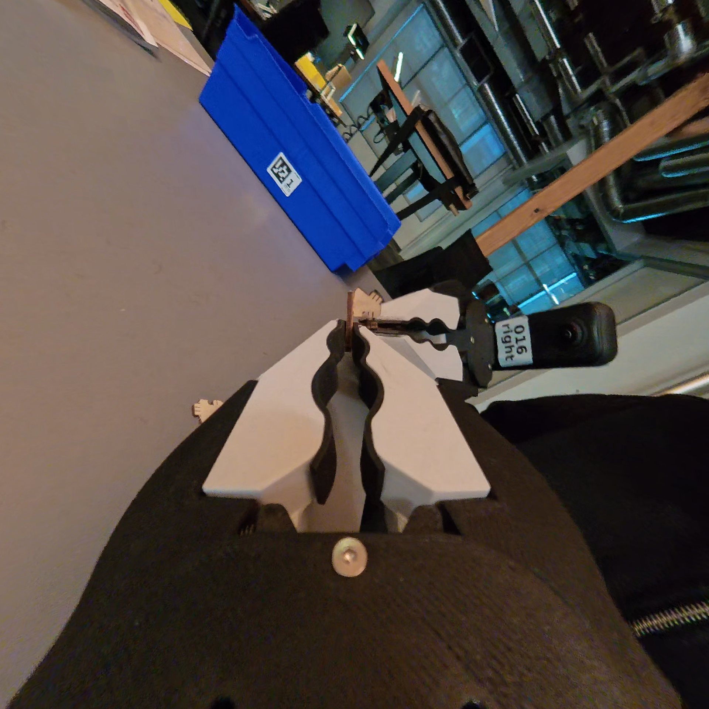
- If you measured straight from the spot at (585, 691) to the spot at (125, 480) with a ruler, what would you get? Answer in inches. No need to be exact.
- About 6 inches apart.
- If I'm looking through this camera, how far away is the spot at (521, 121)? Answer in inches. No need to be exact.
- About 186 inches.
- the depth at the spot at (201, 181)? Answer in inches. No need to be exact.
- 11 inches or so.
- Seen from the camera, which is farther off, the spot at (593, 312) or the spot at (29, 686)?
- Probably the spot at (593, 312).
- How far into the scene is the spot at (448, 162), counting from the camera? Answer in inches. No need to be exact.
- Looks like 56 inches.
